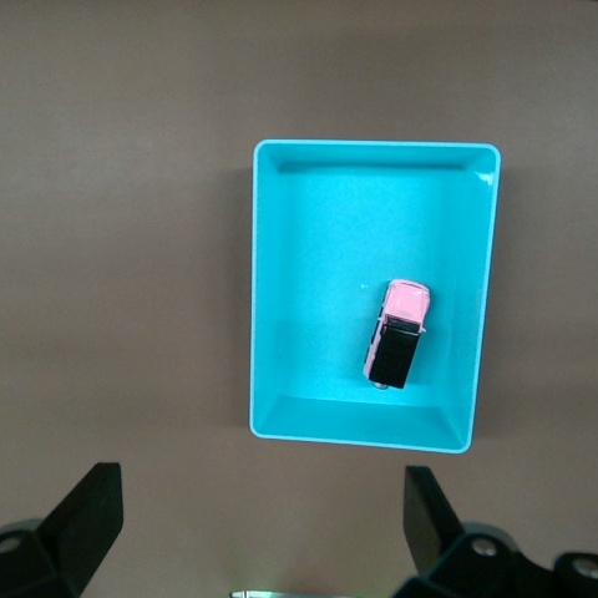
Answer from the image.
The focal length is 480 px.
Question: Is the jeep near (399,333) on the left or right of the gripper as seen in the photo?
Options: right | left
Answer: right

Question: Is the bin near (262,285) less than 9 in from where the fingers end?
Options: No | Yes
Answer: No

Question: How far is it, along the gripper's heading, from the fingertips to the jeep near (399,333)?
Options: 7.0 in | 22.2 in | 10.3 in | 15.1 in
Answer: 15.1 in

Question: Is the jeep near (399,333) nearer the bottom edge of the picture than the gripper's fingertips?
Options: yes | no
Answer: no

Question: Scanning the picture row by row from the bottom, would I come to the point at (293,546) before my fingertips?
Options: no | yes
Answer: yes

